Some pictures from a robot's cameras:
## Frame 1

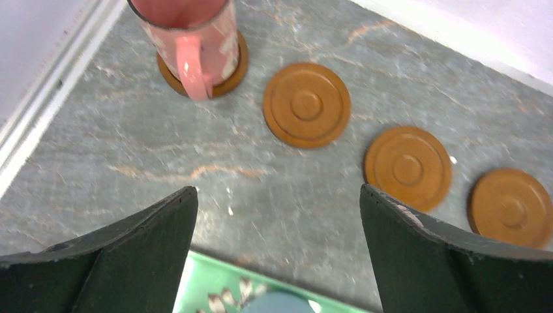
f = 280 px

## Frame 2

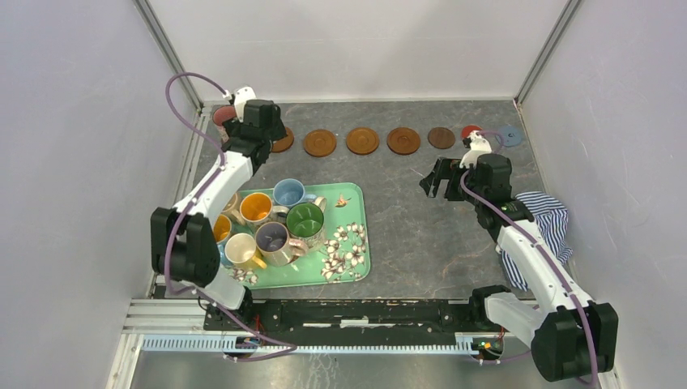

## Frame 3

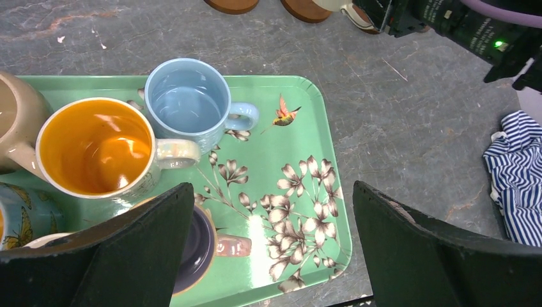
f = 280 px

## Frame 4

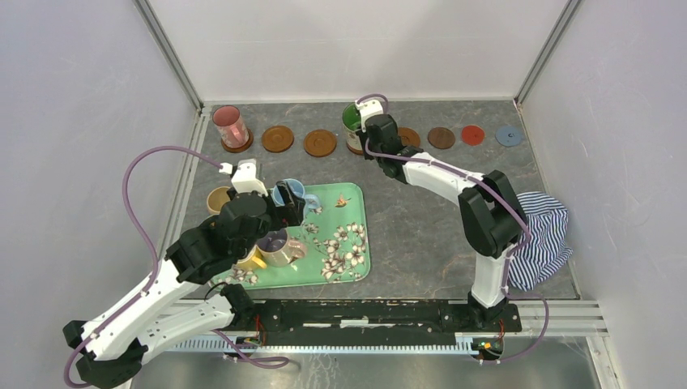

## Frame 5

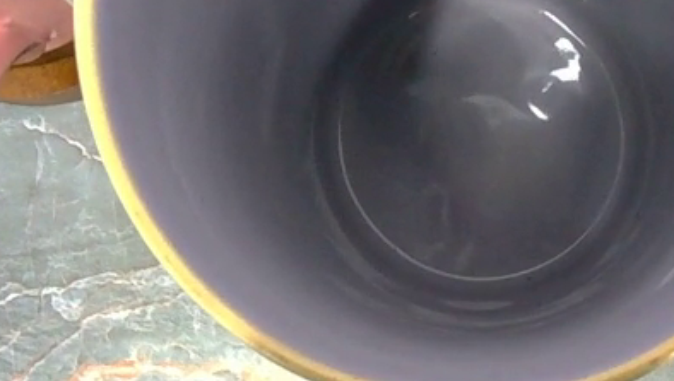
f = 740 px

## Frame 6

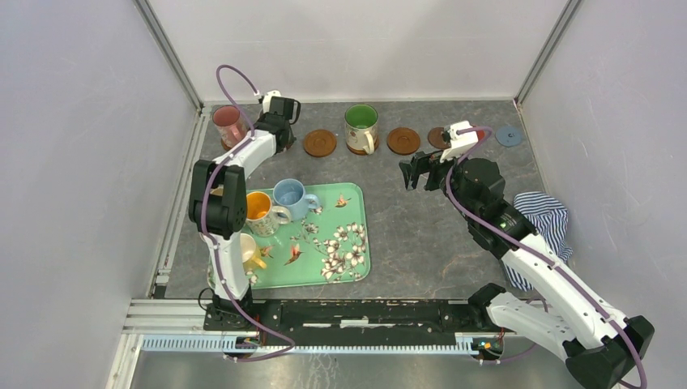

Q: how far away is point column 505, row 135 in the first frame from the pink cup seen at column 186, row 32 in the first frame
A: 0.411m
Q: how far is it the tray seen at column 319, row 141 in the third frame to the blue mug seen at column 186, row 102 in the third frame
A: 0.209m
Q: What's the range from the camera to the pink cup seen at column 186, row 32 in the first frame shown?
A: 0.222m
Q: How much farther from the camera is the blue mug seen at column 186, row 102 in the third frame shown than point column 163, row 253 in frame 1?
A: 0.272m
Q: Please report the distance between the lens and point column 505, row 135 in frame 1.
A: 0.374m
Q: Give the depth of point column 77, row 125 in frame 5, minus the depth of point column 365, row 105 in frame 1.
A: -0.113m
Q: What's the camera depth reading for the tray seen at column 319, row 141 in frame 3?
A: 0.442m
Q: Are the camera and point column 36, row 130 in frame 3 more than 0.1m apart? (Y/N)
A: Y
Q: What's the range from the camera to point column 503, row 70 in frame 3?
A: 0.248m
